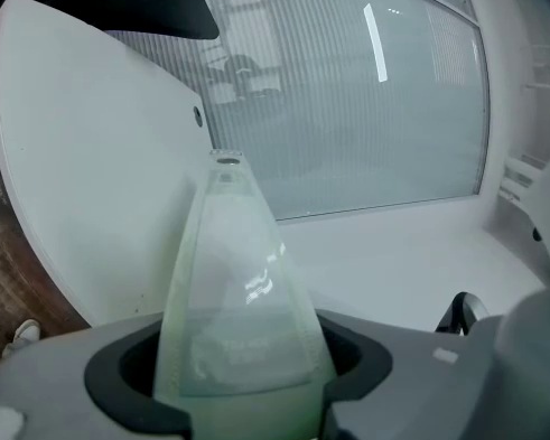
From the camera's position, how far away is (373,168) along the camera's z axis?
2.294 ft

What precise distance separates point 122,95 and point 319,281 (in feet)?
2.943

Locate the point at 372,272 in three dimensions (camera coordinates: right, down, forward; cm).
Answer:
(48.5, 25.0, 76.9)

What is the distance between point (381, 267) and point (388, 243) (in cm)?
17.4

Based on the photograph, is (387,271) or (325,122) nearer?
(325,122)

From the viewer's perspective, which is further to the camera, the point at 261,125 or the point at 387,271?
the point at 387,271

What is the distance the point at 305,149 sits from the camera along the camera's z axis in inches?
25.19

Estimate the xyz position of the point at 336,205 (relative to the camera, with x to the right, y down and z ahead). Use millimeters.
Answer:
(283, -68, 769)

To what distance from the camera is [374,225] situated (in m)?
0.816

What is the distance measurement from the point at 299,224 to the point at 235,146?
0.428m

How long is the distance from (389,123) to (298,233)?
0.623 m

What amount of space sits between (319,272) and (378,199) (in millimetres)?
454

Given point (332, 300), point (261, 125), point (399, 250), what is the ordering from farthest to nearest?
point (399, 250) → point (332, 300) → point (261, 125)

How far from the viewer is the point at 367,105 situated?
1.871 feet

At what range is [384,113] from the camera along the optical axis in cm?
58.6

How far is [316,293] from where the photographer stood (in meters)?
0.719

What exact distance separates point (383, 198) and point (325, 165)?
0.359 metres

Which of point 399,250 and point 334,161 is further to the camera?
point 399,250

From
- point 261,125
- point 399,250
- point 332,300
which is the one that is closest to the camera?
point 261,125

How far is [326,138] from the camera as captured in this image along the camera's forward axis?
624mm

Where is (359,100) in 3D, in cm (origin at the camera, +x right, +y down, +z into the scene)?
(33.2, -45.8, 55.9)

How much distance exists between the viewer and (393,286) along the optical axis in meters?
0.681

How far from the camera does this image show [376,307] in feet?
2.000
